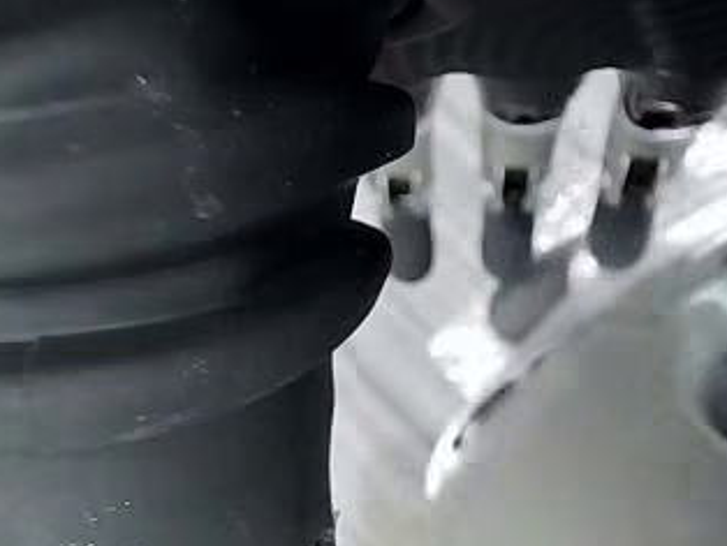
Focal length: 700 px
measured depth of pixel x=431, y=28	7.5 cm
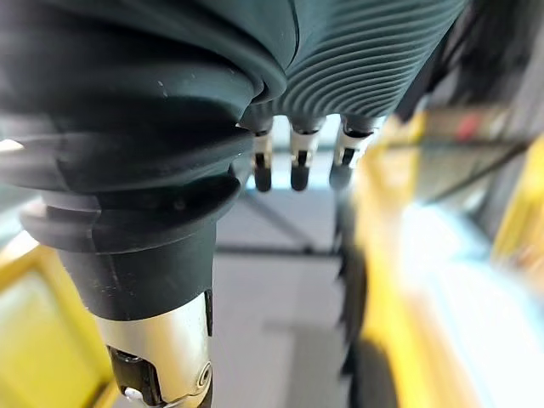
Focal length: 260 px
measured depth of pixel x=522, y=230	72.1 cm
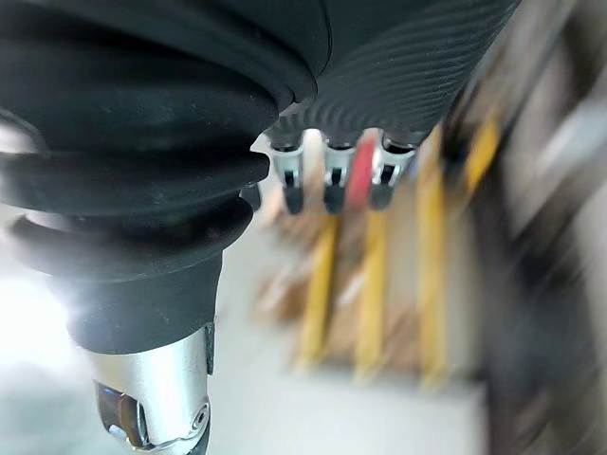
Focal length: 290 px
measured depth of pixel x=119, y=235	6.8 cm
